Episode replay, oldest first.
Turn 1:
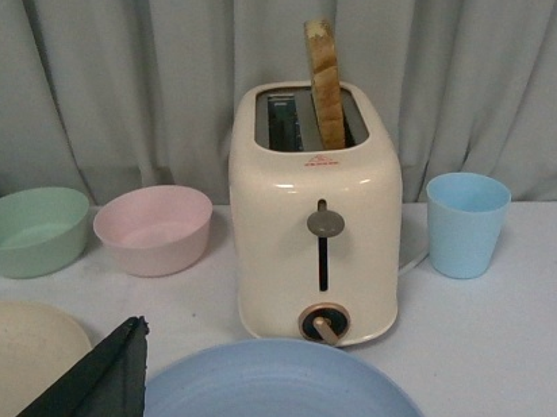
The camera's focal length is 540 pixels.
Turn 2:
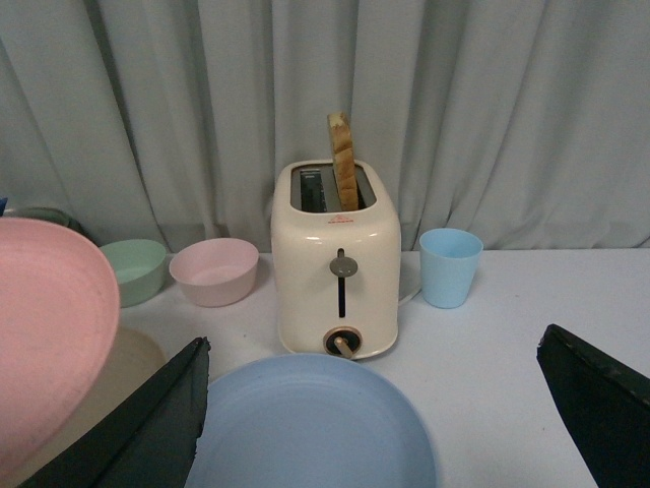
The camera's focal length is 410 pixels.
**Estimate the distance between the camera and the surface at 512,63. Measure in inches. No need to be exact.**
18 in

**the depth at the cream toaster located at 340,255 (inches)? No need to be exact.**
14 in

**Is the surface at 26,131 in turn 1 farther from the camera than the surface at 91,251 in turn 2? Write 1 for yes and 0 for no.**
1

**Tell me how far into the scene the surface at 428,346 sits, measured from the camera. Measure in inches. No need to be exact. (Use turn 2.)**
18 in

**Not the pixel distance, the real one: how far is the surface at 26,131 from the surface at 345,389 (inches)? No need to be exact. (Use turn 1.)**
17 in

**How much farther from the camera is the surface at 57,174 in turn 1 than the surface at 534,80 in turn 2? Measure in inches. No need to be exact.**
5 in

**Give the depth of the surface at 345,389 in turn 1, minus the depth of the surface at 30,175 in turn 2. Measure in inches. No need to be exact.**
-7 in

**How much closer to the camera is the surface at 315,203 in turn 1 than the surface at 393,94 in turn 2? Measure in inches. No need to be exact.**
4 in

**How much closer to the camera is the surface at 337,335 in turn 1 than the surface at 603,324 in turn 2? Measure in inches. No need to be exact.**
3 in

